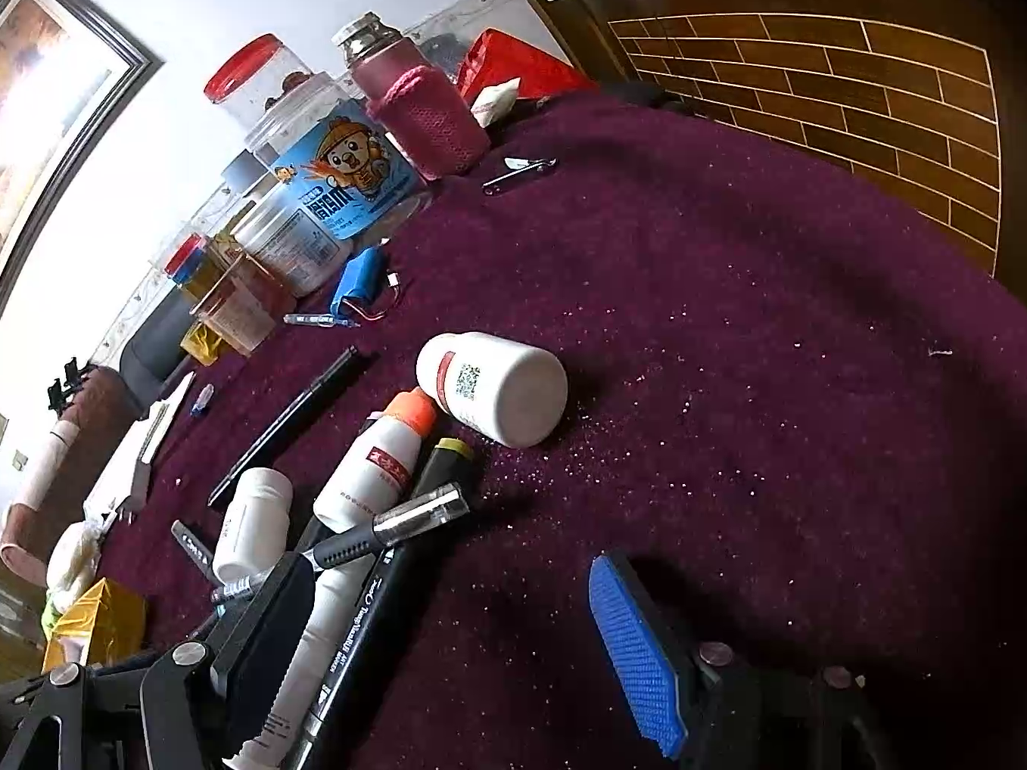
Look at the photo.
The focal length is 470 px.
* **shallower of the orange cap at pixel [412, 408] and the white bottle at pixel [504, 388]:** white bottle
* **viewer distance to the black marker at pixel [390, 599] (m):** 0.142
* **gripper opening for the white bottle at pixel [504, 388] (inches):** 1.2
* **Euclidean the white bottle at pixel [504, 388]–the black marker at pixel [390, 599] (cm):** 7.5
